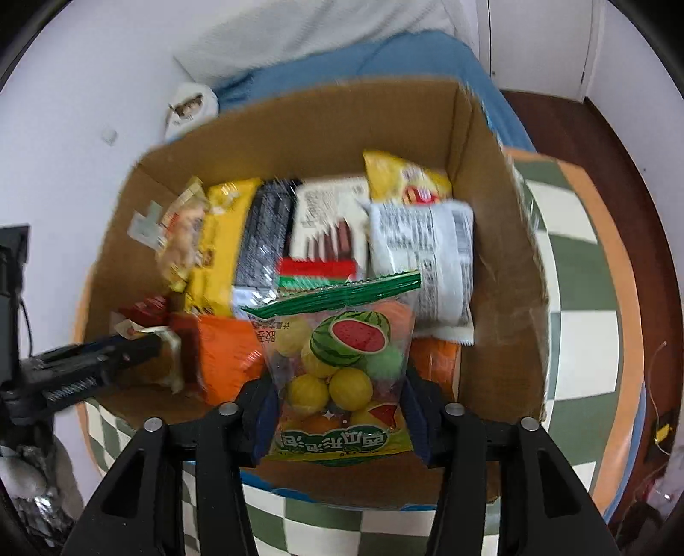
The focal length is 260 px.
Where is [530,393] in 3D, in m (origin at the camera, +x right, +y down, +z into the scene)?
(0.085, 0.048, 0.088)

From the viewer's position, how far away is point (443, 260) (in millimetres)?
171

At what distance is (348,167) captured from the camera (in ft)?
0.772

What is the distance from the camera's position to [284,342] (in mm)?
95

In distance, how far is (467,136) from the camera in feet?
0.501

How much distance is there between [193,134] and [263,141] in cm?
7.0

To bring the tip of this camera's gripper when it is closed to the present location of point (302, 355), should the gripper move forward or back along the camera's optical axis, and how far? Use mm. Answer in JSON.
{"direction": "back", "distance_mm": 35}

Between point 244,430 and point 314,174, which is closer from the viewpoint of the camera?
point 244,430

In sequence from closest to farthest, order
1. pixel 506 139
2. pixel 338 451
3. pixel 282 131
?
1. pixel 338 451
2. pixel 282 131
3. pixel 506 139

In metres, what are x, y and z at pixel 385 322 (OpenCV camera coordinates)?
(0.017, 0.013, 0.094)

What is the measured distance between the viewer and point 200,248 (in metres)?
0.245

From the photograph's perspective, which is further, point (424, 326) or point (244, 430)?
point (424, 326)

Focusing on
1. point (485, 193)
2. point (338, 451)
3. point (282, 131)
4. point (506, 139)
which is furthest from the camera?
point (506, 139)

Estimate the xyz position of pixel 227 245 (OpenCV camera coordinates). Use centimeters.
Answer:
(-10.6, -3.9, 23.8)

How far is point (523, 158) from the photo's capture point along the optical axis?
0.253 m

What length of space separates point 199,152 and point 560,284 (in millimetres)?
361

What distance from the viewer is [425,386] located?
90 mm

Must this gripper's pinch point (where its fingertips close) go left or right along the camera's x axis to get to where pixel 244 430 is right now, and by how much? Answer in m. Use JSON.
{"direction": "left", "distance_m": 0.029}

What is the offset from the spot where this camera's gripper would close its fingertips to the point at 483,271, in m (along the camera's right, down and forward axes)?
(0.095, -0.046, 0.029)

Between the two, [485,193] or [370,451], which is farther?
[485,193]

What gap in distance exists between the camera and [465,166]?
0.171m

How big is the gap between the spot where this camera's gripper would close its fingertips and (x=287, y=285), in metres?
0.101

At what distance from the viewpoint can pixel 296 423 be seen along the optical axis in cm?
9.7

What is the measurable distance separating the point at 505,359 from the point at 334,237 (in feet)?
0.523

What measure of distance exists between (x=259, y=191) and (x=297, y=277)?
0.106m

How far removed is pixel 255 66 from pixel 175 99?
450mm

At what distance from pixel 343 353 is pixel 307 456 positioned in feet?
0.182
